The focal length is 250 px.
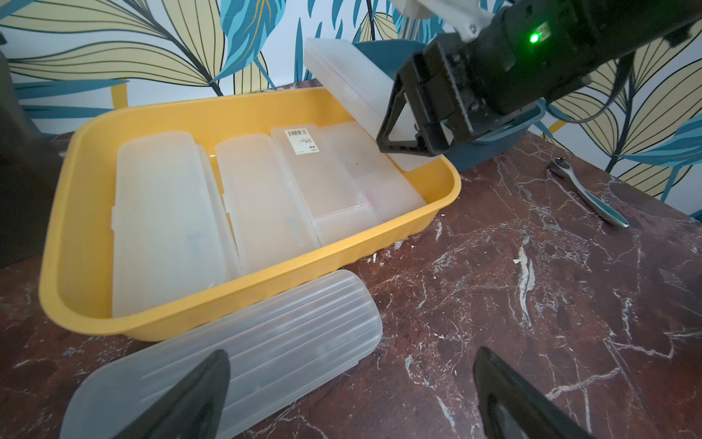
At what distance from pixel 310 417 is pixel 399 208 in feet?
0.671

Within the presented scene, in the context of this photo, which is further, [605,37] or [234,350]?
[234,350]

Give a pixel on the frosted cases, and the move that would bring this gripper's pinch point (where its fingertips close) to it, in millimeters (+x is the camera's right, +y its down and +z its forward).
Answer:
(163,213), offset (-168, -55, 125)

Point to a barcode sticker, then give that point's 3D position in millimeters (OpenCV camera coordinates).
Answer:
[302,141], at (-66, -100, 341)

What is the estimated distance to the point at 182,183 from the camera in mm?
245

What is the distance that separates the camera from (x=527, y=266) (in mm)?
303

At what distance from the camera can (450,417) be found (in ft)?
0.646

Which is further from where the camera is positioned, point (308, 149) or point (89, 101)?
point (89, 101)

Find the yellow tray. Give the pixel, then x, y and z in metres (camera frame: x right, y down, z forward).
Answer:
(68,235), at (-0.202, 0.011, 0.175)

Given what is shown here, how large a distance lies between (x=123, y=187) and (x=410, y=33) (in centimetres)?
76.1

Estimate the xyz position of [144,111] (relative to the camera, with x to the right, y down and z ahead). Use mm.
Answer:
(-229, -112, 273)

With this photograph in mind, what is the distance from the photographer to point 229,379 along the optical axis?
9.6 cm

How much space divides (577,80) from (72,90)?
568 mm

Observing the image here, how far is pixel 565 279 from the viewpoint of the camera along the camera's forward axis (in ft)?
0.983

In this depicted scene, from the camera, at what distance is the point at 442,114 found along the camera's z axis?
17.2 centimetres

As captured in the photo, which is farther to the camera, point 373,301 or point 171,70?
point 171,70

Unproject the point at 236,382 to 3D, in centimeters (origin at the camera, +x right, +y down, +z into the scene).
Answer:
(-8.3, 11.2, 17.9)

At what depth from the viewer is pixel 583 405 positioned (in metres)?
0.216

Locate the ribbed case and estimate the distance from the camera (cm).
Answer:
(247, 333), 20.1 cm

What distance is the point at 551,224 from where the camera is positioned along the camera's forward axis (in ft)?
1.175

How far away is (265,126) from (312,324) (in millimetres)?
262
